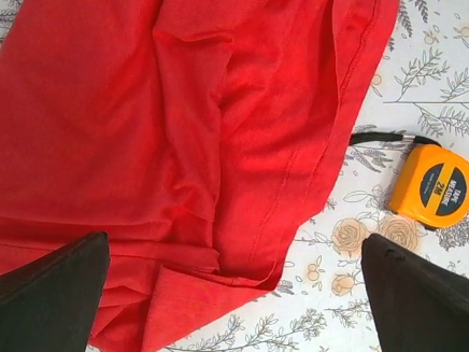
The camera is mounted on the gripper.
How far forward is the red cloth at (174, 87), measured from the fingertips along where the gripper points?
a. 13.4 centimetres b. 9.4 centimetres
a
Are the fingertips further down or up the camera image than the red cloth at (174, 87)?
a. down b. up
a
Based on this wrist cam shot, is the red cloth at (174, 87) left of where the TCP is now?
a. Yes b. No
a
